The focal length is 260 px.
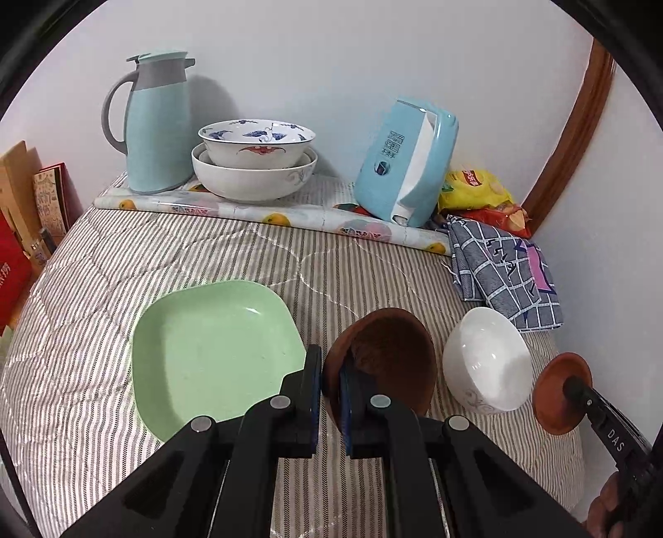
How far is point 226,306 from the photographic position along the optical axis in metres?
0.227

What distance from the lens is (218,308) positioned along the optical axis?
0.224 m

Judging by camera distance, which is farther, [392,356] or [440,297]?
[440,297]

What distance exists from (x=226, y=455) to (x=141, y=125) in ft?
1.390

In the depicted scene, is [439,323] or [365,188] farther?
[365,188]

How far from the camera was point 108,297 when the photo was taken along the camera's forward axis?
0.214 metres

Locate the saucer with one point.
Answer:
(557,392)

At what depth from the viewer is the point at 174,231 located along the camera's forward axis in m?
0.298

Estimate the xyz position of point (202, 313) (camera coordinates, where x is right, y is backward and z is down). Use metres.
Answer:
(-0.117, -0.218, 0.024)

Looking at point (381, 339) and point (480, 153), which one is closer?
point (381, 339)

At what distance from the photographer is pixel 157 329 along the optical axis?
192mm

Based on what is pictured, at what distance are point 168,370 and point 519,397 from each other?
34.5 centimetres

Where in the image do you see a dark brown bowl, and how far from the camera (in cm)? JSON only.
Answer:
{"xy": [389, 355], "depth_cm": 13.1}

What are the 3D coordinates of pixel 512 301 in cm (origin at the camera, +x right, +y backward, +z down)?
(25.1, -27.9, 2.0)

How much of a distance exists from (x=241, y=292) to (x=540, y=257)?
1.768ft

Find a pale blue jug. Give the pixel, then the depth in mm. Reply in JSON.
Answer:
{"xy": [153, 123], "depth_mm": 252}

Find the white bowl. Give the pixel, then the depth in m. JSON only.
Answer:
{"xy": [487, 360], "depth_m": 0.256}

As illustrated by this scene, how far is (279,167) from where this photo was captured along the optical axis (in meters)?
0.317

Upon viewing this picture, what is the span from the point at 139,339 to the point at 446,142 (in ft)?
1.284

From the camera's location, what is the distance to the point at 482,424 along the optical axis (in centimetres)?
22.1

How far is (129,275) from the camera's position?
23.9 cm

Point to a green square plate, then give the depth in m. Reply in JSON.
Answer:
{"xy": [211, 352], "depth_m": 0.204}
